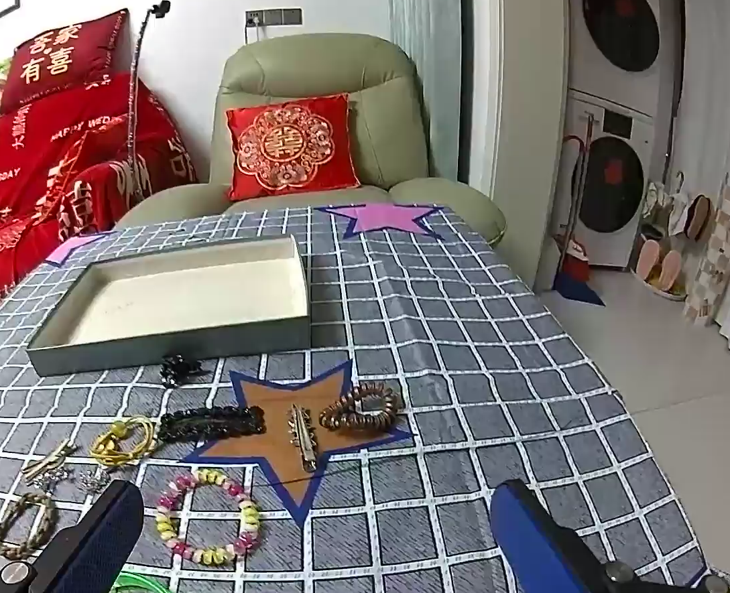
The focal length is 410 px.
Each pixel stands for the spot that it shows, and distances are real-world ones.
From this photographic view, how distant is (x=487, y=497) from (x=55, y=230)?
1.366 m

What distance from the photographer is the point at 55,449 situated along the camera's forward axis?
0.244 m

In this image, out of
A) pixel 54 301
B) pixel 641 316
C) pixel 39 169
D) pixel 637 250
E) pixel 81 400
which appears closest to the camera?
pixel 81 400

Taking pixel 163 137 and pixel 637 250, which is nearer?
pixel 163 137

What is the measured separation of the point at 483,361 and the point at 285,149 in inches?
42.04

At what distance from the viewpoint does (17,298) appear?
1.531ft

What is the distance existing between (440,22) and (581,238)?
1.160m

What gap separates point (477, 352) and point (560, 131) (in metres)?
1.293

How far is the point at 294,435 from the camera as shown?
0.281 metres

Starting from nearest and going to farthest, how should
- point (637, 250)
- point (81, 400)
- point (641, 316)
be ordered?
point (81, 400)
point (641, 316)
point (637, 250)

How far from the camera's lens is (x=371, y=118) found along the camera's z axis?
4.476ft

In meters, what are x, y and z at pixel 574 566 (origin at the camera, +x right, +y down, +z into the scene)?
(0.043, 0.049, 0.060)

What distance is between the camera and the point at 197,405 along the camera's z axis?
0.986 ft

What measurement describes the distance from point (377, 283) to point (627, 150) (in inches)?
73.11

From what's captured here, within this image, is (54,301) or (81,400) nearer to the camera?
(81,400)

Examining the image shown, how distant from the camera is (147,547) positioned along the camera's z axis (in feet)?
0.620

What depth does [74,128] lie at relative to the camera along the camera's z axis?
1.371 metres

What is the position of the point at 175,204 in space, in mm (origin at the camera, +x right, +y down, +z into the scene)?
(-501, -266, 1023)

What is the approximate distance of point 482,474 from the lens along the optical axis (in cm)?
25.5

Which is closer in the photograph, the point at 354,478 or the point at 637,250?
the point at 354,478

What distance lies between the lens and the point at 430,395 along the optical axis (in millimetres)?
323

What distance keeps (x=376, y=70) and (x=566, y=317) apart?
3.969 ft

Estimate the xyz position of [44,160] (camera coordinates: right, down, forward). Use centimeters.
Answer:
(-137.2, -68.8, 135.9)
